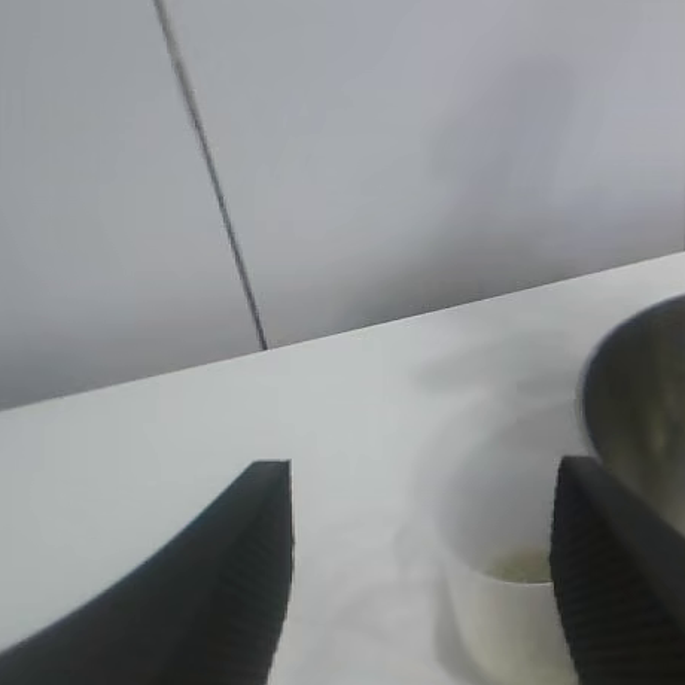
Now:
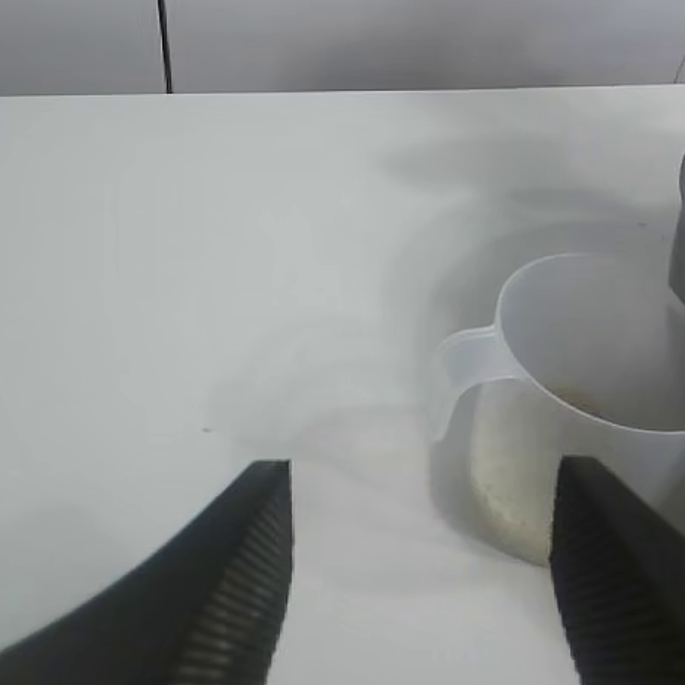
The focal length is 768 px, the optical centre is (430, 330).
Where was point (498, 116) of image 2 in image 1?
[509, 320]
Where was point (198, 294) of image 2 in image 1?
hidden
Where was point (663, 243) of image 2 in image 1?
hidden
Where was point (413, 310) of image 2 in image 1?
[429, 499]
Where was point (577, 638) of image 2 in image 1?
on the gripper
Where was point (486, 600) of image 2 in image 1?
out of view
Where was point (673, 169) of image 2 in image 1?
hidden
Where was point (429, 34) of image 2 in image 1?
[456, 262]
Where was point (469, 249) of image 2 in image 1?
[478, 439]
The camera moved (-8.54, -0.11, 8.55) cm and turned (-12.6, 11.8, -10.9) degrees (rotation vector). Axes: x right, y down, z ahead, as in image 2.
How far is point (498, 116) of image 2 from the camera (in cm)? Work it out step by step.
Same point in image 1: (509, 320)
Lens distortion: small
Corrected for the turn = (509, 320) rotated by (12.6, -11.8, 10.9) degrees = (368, 149)
Disparity in x = 368 − 498 = -130 px
Pixels from centre = 368 − 430 = -62 px
Depth = (focal length × move right − pixels from centre × move ahead) ÷ disparity = (768 × (-8.54) − (-62) × 8.55) ÷ (-130) = (-6558.72 − (-530.1)) ÷ (-130) = -6028.62 ÷ (-130) = 46.4 cm
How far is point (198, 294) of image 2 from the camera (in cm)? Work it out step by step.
Same point in image 1: hidden, so can't triangulate
Depth ≈ 30.3 cm
